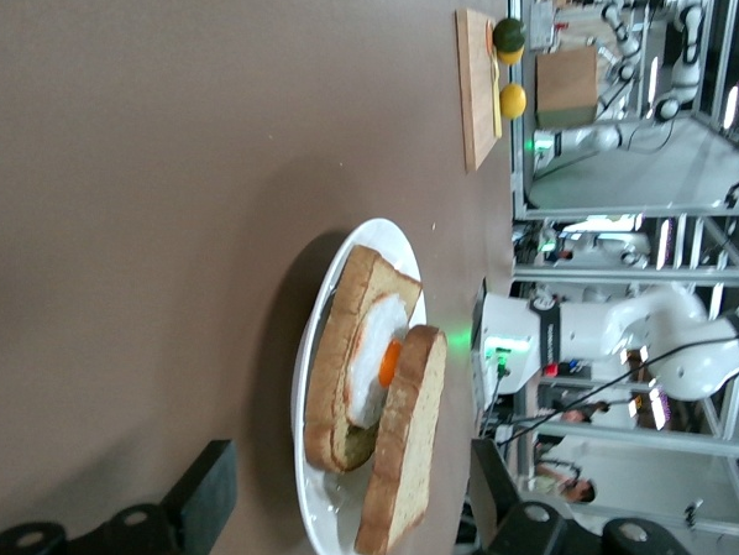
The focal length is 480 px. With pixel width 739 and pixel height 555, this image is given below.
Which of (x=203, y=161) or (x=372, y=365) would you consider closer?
(x=203, y=161)

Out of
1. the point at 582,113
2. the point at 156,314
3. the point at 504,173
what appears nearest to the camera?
the point at 156,314

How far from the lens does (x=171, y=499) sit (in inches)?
4.70

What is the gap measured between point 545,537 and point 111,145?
0.579 ft

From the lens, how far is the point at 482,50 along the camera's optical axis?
815 mm

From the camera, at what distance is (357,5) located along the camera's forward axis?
361mm

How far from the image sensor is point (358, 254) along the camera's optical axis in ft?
0.937

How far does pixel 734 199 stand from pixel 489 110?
1.521 meters

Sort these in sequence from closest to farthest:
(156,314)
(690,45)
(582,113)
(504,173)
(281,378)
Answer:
(156,314) → (281,378) → (504,173) → (690,45) → (582,113)

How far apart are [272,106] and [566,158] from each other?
260.5 centimetres

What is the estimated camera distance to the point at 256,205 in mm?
248

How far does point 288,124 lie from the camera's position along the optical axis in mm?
274

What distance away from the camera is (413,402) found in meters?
0.284

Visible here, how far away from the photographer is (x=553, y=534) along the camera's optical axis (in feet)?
0.329

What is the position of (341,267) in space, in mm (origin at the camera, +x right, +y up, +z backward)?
(-16, 6, -281)

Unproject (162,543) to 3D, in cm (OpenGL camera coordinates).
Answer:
(-4.2, -5.4, -9.9)

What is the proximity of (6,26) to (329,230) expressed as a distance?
8.12 inches

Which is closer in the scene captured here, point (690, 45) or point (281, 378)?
point (281, 378)

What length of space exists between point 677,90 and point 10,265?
9.083 feet

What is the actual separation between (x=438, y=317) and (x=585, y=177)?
7.321 feet

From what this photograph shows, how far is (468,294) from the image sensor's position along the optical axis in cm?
81.9

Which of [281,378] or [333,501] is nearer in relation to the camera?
[281,378]

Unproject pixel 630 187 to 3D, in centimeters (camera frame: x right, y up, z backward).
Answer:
(128.4, 44.4, -230.0)
